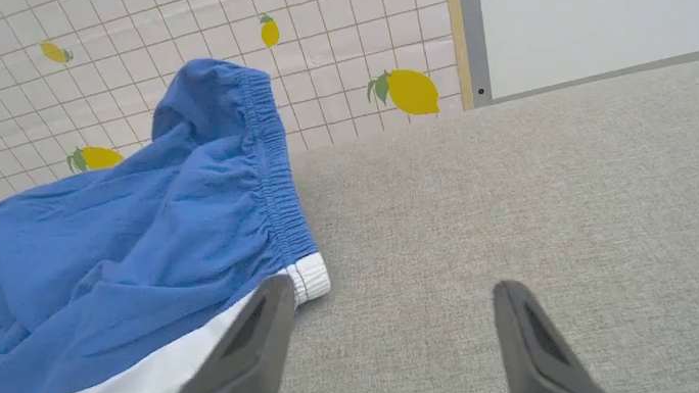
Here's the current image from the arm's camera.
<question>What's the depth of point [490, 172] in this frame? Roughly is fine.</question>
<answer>296 millimetres</answer>
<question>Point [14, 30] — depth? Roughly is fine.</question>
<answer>865 millimetres</answer>
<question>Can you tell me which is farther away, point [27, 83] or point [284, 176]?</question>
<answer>point [27, 83]</answer>
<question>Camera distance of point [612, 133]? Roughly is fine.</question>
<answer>301 millimetres</answer>
